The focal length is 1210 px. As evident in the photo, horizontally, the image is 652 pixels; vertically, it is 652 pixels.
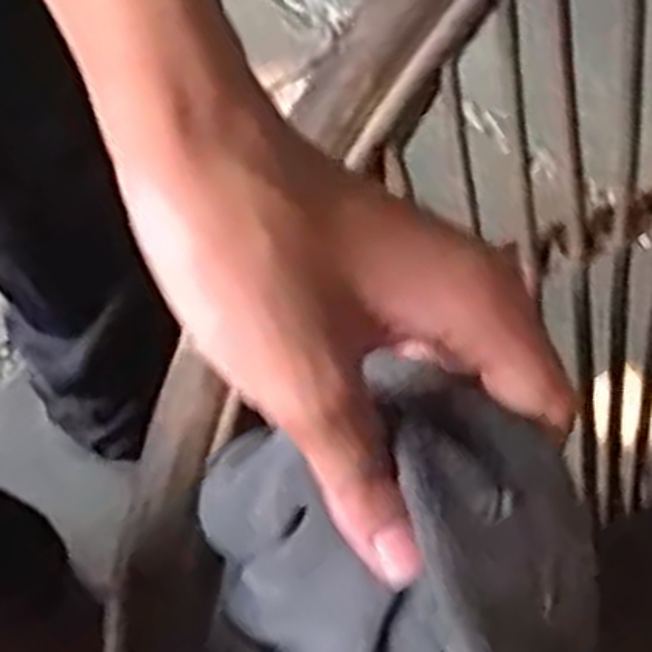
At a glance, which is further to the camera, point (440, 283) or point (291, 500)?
point (291, 500)

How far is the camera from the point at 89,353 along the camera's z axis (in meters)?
0.829

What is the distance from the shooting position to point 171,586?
472mm

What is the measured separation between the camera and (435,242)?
0.292 metres

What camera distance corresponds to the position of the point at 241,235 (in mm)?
280

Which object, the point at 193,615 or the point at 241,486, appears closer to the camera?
the point at 241,486

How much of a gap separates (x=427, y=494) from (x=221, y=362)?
0.199 feet

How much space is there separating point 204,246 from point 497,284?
73mm

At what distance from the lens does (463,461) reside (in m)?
0.302

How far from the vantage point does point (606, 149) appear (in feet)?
1.495

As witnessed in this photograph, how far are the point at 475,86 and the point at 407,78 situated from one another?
1.04 inches

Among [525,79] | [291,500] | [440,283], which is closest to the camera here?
[440,283]

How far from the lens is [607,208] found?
1.542 ft

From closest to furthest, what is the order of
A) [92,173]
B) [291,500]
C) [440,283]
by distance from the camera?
[440,283] < [291,500] < [92,173]

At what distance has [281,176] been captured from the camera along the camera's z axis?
0.285 metres

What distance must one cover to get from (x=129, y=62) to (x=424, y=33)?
166 mm

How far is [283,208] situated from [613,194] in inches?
8.84

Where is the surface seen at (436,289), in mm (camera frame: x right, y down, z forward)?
(27, -9, 292)

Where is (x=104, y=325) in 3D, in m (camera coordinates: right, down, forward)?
(-0.143, -0.001, 0.808)

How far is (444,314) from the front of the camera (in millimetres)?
295

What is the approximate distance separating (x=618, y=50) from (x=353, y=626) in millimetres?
228

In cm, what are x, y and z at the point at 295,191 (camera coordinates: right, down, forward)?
(-0.7, -3.1, 28.5)

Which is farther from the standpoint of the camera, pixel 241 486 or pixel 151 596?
pixel 151 596
